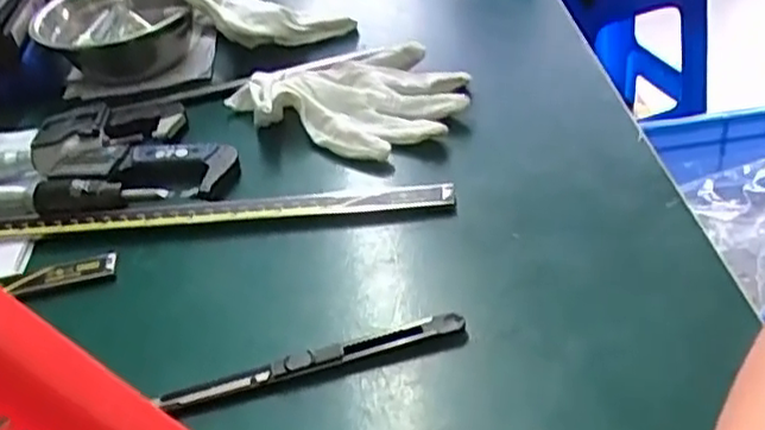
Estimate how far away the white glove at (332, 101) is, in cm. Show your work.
Endpoints: (253, 120), (471, 76)
Actual size ≈ 14.5 cm
Size in the image = √((471 - 253)² + (120 - 76)²) = 222 px
Focal length ≈ 750 px
Depth = focal length × actual size / size in the image = 750 × 14.5 / 222 = 49.0 cm
